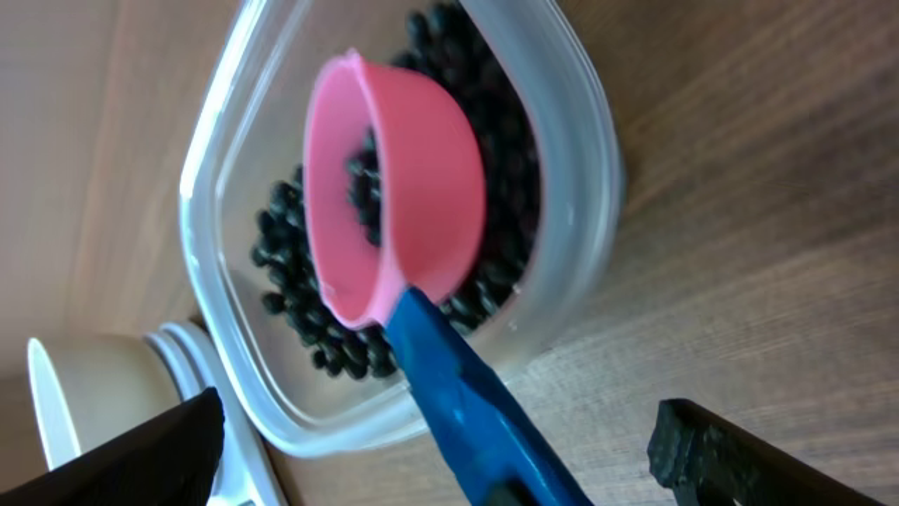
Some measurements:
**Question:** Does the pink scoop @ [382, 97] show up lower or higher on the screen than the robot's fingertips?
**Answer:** higher

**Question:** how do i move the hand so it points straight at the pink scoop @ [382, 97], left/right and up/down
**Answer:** left: 1 cm / up: 6 cm

